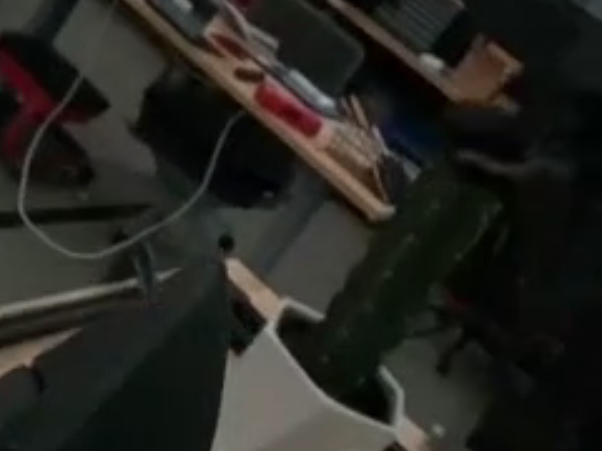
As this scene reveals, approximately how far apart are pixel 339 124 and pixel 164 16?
2.090 ft

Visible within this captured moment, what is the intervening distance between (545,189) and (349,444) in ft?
0.992

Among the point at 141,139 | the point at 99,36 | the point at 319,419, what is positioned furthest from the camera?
the point at 99,36

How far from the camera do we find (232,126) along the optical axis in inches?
106.70

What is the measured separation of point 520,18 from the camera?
501.7cm

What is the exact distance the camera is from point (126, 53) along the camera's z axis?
12.515ft

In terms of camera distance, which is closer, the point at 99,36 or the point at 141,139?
the point at 141,139

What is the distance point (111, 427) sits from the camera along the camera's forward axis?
72mm

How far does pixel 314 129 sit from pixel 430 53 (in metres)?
2.989

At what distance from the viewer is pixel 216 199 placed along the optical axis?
294.5 cm

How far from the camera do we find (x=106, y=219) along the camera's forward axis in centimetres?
315.5

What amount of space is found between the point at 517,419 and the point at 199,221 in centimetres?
250.2

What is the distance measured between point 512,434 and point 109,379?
0.743 metres

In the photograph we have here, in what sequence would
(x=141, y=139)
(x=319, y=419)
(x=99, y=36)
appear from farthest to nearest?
(x=99, y=36) > (x=141, y=139) > (x=319, y=419)

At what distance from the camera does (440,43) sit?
5152 millimetres

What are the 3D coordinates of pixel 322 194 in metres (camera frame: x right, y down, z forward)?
(0.080, -0.114, 2.854)

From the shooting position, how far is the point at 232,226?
3.238 meters

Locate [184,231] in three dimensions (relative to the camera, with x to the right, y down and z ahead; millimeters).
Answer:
(-435, 18, 3144)

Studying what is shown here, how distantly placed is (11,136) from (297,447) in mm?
2580

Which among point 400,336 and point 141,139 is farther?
point 141,139

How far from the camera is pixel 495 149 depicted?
0.417 metres

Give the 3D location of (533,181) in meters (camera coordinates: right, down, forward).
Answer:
(0.115, -0.022, 0.392)
